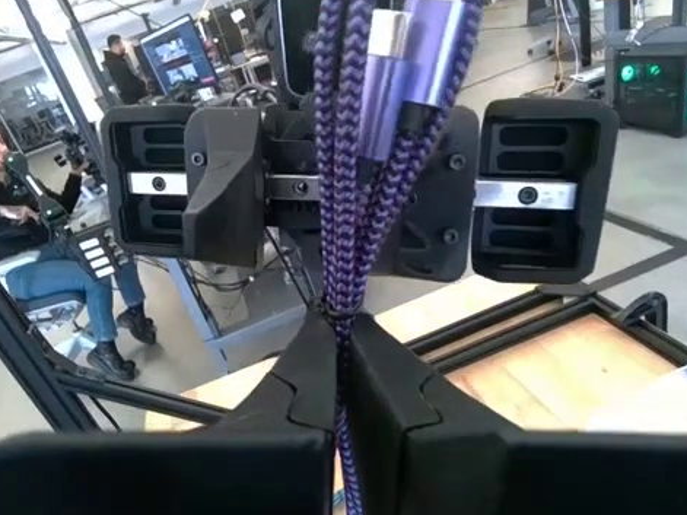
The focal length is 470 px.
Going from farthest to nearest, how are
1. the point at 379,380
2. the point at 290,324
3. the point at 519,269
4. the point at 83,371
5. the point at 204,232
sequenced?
the point at 290,324
the point at 83,371
the point at 519,269
the point at 204,232
the point at 379,380

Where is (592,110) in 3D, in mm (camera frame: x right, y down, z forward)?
(80, -48, 160)

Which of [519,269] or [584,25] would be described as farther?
[584,25]

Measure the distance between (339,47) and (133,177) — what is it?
0.459 ft

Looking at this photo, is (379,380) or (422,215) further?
(422,215)

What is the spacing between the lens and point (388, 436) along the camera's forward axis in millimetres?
68

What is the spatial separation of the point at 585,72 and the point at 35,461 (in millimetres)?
5043

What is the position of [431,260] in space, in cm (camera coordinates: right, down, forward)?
(3.0, 0.1, 16.9)

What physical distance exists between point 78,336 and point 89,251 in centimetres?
68.8

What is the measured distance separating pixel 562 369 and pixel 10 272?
226.1 centimetres

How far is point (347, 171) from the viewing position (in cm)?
9.0

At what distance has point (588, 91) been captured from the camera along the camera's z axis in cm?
401.4

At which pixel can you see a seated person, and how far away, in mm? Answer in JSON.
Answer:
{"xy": [21, 232], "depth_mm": 1995}

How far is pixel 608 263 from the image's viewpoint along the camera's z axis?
2202 millimetres

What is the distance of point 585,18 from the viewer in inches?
162.60

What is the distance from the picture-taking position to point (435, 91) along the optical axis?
0.086 metres

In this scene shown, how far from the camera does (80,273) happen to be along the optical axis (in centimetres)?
207.0

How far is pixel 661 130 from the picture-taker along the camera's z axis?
3.179 meters
